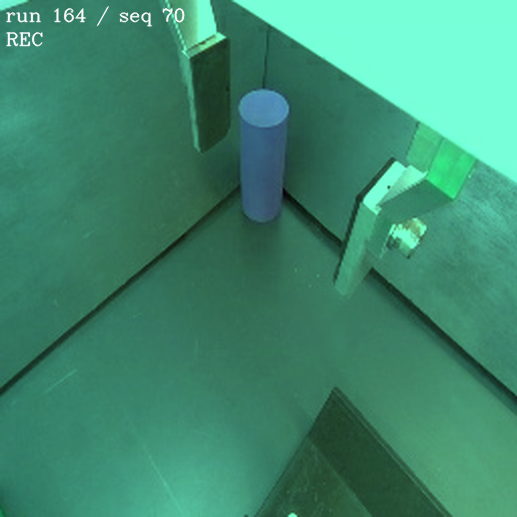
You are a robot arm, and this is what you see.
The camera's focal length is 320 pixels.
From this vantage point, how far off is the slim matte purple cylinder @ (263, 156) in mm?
~320 millimeters

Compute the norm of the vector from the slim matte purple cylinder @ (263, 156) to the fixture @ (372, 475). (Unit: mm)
~231 millimeters

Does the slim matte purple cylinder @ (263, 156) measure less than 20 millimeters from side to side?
No

